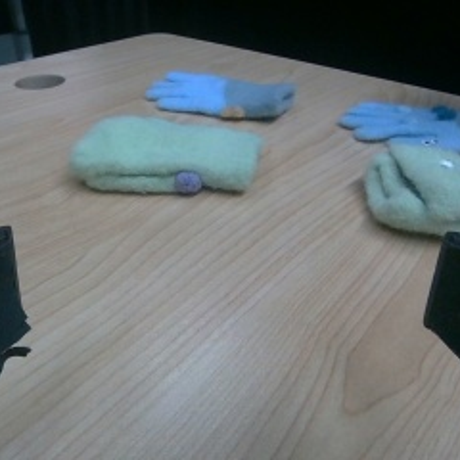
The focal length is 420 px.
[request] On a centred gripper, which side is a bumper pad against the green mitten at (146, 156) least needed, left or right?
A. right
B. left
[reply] A. right
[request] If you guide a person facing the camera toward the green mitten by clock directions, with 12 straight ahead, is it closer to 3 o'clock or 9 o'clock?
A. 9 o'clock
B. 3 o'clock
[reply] B. 3 o'clock
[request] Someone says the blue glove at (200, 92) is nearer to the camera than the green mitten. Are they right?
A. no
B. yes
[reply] A. no
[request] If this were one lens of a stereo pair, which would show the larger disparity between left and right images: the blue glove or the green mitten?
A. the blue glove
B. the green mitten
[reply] B. the green mitten
